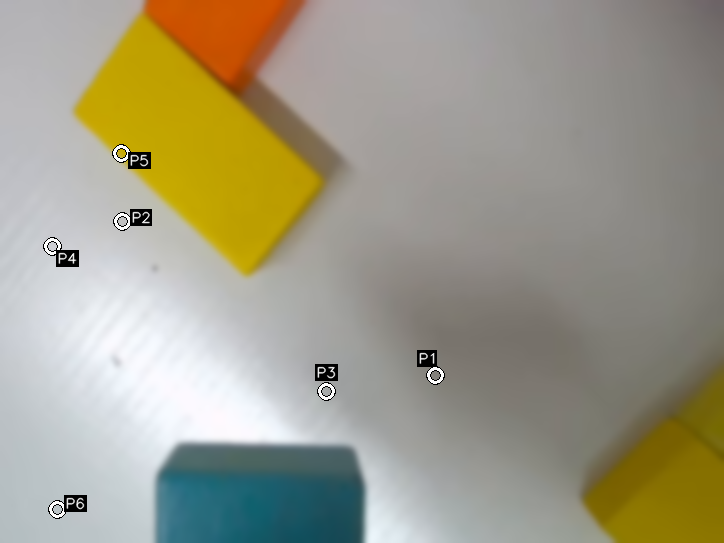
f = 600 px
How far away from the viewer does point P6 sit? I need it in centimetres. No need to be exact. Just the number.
16
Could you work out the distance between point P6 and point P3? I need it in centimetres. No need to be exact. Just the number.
9
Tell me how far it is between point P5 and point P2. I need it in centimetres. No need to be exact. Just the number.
2
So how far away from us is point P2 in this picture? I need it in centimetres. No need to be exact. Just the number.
16
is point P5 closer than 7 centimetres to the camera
No.
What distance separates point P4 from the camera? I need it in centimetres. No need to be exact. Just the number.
16
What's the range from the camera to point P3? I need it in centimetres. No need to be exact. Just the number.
16
